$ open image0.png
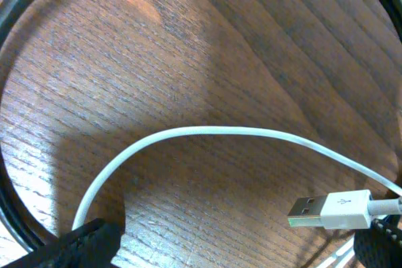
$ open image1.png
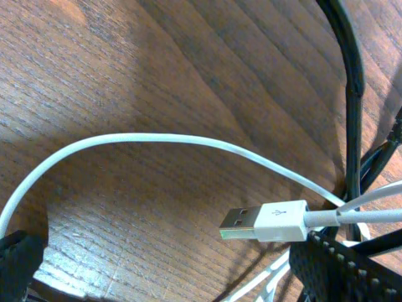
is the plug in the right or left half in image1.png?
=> right
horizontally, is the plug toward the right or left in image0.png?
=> right
